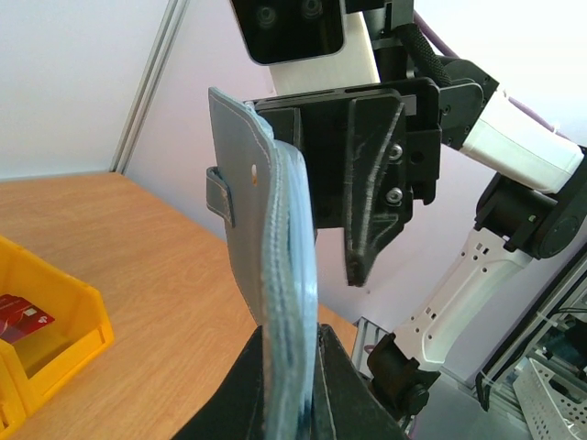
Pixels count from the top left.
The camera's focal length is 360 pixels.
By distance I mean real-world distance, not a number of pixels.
### need distance the point at (449, 406) to the point at (89, 89)
About 96.7 cm

### How big is the depth gap between the point at (441, 270) and the point at (460, 261)?
About 31.4 cm

### distance from camera to the point at (295, 107)?
About 15.8 cm

### Find the depth of the point at (149, 359).
About 46.1 cm

### Tell me the distance from the viewpoint to the point at (449, 406).
About 68.8 cm

### For this image, determine the depth of the point at (206, 102).
About 84.7 cm

### Let me know the depth of the point at (89, 89).
About 74.3 cm

